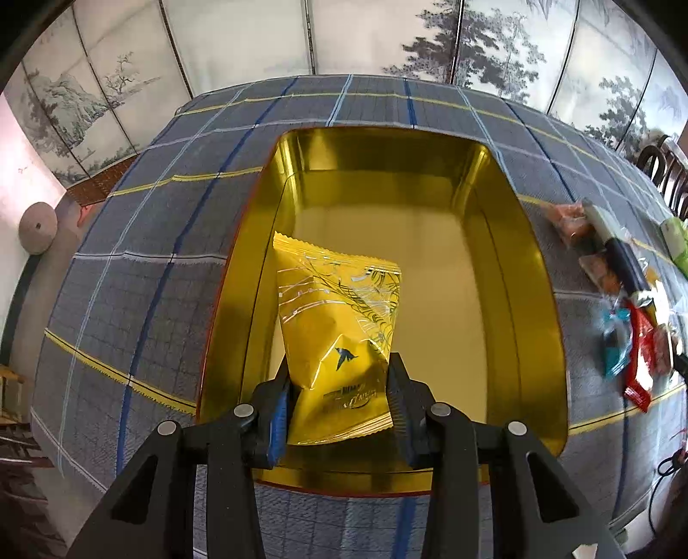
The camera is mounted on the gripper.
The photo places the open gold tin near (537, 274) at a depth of 12.3 cm.
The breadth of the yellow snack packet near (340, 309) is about 4.5 cm.
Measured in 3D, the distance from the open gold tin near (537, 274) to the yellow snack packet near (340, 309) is 11.8 cm.
